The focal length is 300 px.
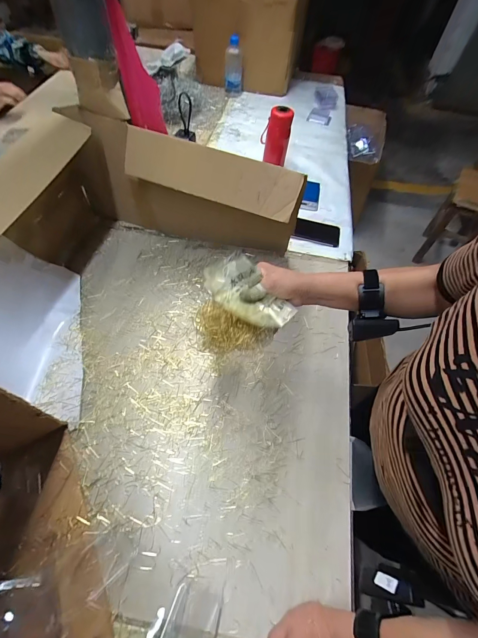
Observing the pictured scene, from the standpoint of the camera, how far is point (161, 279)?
29.09 inches

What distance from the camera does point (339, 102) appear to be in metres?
1.438

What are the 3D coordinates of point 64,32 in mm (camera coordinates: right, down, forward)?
(-314, -517, 538)

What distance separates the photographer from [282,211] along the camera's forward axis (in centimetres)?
57.3

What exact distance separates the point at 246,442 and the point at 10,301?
532 millimetres

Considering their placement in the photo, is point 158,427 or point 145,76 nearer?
point 158,427

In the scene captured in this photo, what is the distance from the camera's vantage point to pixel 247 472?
51.5 centimetres

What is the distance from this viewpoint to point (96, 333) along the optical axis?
649mm

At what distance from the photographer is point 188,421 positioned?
0.557m

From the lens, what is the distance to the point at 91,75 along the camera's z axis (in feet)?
1.860

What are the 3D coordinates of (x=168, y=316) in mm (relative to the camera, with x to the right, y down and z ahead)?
(-161, -6, 679)

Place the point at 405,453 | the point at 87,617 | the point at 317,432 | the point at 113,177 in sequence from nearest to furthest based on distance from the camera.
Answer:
the point at 405,453, the point at 87,617, the point at 317,432, the point at 113,177

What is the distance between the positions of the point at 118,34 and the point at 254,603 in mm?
1024

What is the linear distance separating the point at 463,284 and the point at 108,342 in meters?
0.617

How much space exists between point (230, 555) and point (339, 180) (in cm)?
110.4

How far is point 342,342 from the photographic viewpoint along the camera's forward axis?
2.157ft

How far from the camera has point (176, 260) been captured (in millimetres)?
772

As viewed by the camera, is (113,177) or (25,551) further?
(113,177)

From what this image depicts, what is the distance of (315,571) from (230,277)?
46.1 centimetres

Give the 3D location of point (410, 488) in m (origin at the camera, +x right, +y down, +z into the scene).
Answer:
(0.203, 0.200, 0.354)

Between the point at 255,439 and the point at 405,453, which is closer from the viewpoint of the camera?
the point at 405,453

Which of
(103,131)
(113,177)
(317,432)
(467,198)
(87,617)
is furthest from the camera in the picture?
(467,198)

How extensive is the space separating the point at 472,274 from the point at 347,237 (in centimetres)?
56.9
